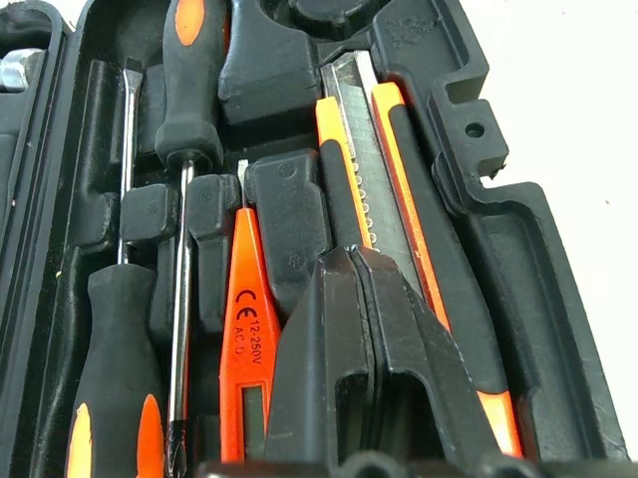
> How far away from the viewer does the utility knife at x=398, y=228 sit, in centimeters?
about 10.6 centimeters
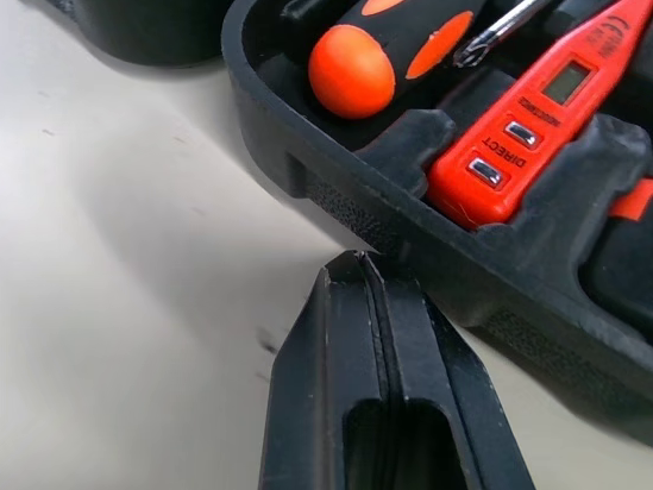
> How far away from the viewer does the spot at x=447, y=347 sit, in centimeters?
about 7.4 centimeters
